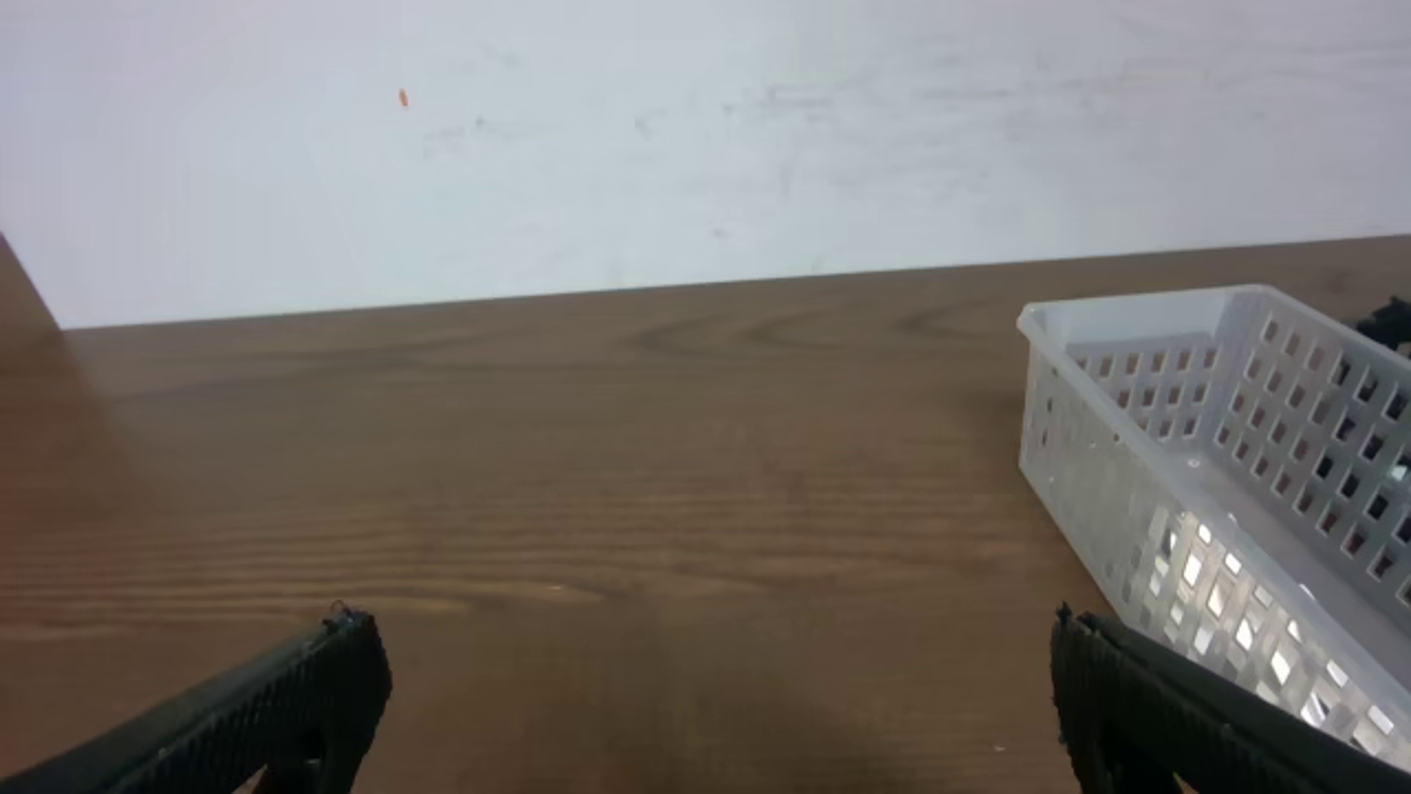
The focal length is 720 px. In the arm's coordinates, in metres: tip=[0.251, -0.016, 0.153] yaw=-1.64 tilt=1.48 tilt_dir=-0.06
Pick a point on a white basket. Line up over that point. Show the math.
White basket: pixel (1218, 444)
Going straight down, the gripper lands: below the picture
Offset right in the picture ≈ 0.260 m
Offset up in the picture ≈ 0.245 m
Picture right, in the arm's axes = (cos(yaw), sin(yaw)) = (cos(-1.64), sin(-1.64)) = (-0.069, -0.998)
Picture up, in the arm's axes = (-sin(yaw), cos(yaw)) = (0.998, -0.069)
Move = offset right * picture right + offset up * picture up = 0.260 * (-0.069, -0.998) + 0.245 * (0.998, -0.069) = (0.227, -0.276) m
New position = tip + move = (0.251, -0.016) + (0.227, -0.276) = (0.478, -0.292) m
Length of the move = sqrt(0.227^2 + (-0.276)^2) = 0.357 m
Already lined up (within 0.02 m)? 0.357 >= 0.02, so no
